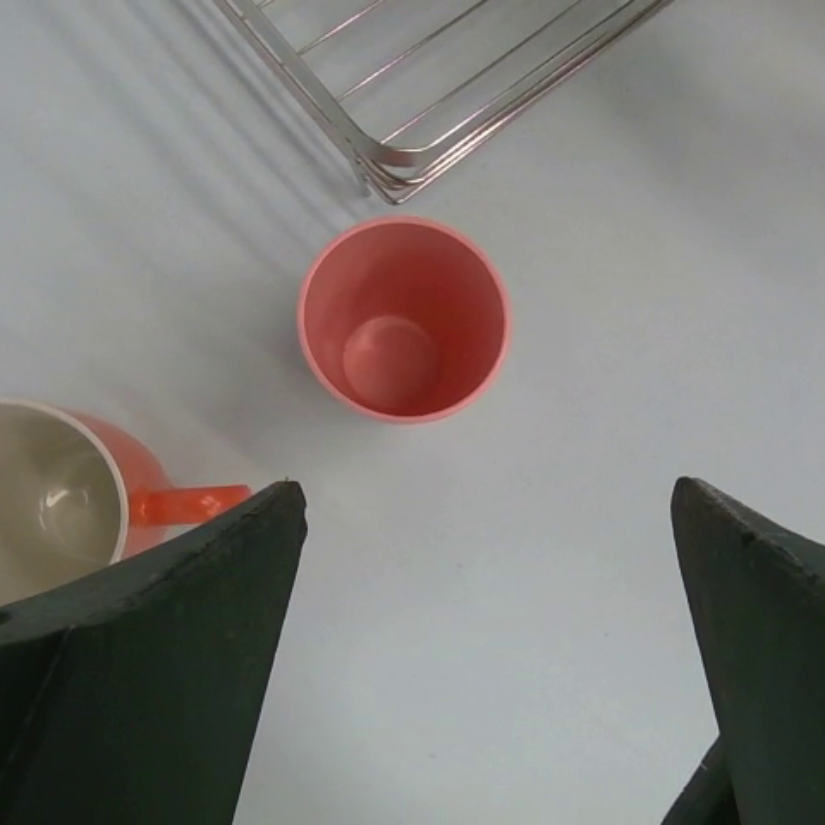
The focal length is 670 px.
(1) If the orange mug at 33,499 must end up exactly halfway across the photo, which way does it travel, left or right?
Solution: Right
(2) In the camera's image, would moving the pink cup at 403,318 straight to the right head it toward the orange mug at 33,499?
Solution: No
